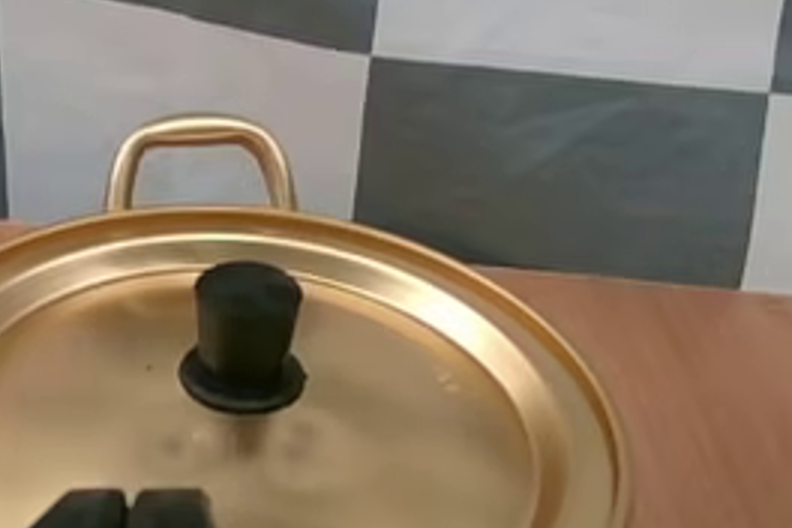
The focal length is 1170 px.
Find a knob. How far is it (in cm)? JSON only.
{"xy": [244, 370], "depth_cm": 25.7}
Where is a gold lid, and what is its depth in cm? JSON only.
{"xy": [424, 514], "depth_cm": 23.5}
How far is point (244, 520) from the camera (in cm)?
22.8
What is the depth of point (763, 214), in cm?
45.6
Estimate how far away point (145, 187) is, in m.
0.492
